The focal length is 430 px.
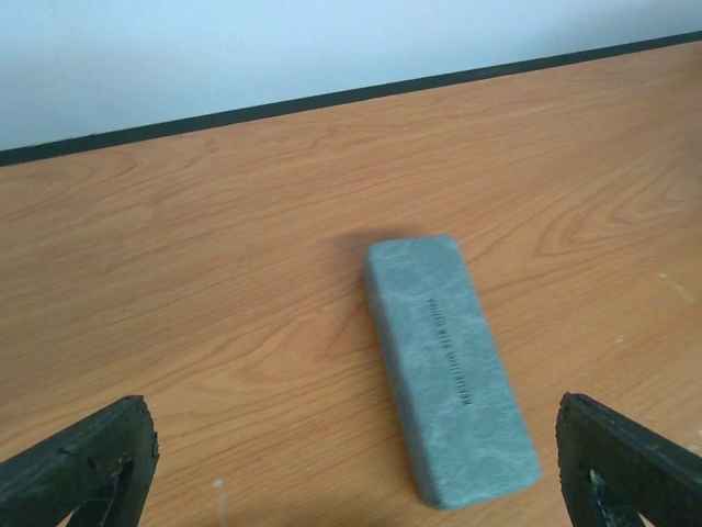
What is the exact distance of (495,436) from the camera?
23.7 centimetres

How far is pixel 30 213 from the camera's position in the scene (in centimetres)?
28.2

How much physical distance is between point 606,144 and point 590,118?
1.47 inches

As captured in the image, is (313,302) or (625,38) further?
(625,38)

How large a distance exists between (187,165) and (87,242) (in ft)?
0.296

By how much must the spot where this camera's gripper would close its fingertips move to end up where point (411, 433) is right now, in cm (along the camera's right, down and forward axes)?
(3.5, 5.9, 14.3)

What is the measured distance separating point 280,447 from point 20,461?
0.194 meters

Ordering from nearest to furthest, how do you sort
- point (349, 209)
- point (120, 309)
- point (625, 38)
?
point (120, 309) < point (349, 209) < point (625, 38)

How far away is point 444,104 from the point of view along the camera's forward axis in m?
0.419

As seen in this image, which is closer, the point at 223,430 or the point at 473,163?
the point at 223,430

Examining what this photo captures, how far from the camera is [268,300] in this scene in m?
0.285

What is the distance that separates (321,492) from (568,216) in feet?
1.000

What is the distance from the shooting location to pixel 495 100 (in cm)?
43.9

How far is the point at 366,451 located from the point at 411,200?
195 mm

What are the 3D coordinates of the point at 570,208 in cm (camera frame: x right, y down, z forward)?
(20.1, -5.1, 38.4)

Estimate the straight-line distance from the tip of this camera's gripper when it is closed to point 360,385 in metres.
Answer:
0.179

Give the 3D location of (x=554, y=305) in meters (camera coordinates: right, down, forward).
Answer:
(0.159, 0.031, 0.328)

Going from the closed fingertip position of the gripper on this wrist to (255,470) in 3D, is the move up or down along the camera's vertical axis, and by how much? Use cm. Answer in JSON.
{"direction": "down", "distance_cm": 7.8}

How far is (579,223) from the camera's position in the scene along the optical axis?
14.84 inches

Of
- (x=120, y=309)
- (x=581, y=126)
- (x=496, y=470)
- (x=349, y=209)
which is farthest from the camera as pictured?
(x=581, y=126)

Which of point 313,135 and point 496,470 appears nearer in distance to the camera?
point 496,470

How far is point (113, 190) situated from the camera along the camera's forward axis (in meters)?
0.302

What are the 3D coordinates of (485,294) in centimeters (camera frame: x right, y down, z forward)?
(10.3, 2.2, 32.1)

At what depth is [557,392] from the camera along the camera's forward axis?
0.294 meters

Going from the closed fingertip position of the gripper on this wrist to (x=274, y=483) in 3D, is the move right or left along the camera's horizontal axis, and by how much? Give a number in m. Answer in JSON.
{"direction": "left", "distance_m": 0.041}

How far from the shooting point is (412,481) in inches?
9.77

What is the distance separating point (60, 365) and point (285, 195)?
182mm
